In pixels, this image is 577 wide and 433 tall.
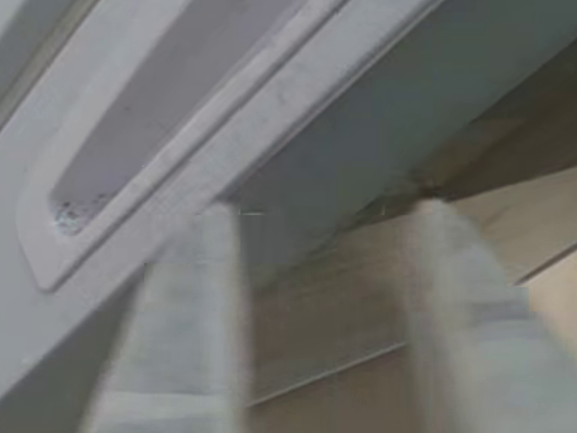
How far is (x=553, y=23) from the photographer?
140mm

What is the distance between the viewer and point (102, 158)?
13.8 centimetres

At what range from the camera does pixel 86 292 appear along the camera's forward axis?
14.8 cm

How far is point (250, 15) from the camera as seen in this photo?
0.14 m

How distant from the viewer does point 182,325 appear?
0.348ft

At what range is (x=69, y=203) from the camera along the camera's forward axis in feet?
0.46

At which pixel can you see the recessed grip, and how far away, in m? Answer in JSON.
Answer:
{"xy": [241, 20], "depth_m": 0.140}

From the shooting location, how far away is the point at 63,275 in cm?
14.9

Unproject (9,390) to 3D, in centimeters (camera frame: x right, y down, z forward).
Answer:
(-5.5, 3.5, 19.0)

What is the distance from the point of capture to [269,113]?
0.14 m

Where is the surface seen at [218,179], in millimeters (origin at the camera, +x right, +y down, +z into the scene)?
(-10, -5, 135)
